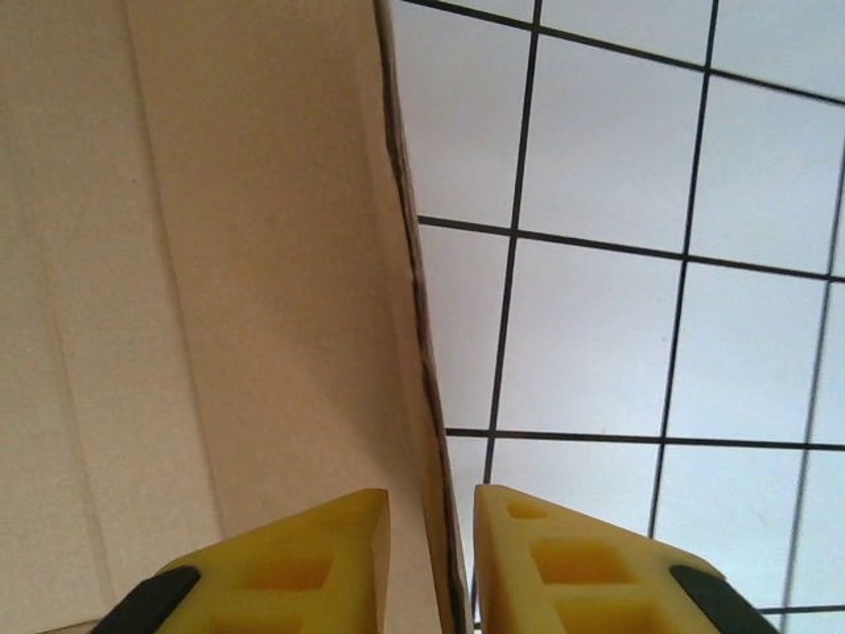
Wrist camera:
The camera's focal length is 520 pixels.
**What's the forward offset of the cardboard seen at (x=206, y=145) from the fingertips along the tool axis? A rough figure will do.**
It's 16 cm.

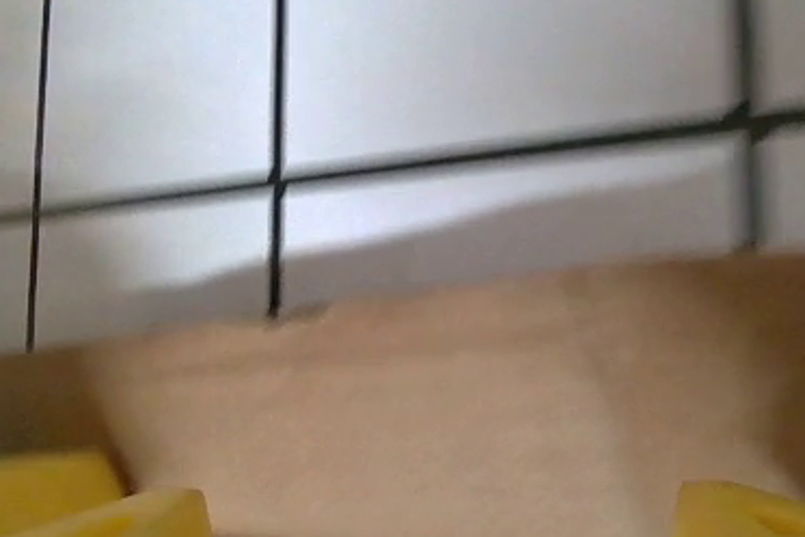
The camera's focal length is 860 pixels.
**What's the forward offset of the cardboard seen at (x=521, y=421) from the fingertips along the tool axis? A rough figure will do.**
It's 5 cm.

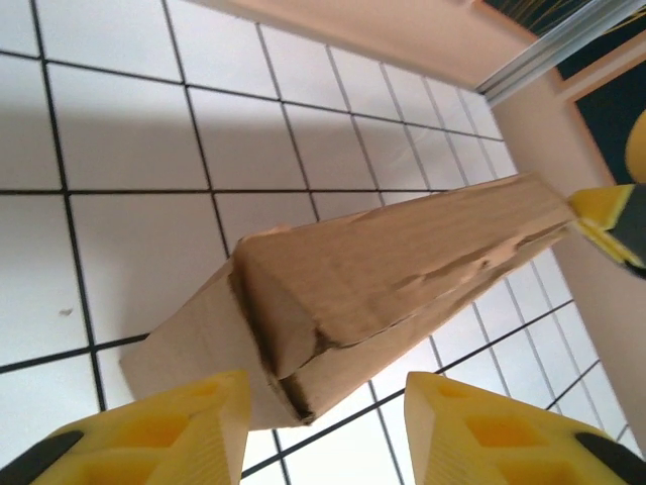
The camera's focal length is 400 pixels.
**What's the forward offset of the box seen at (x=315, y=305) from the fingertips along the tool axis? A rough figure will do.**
It's 2 cm.

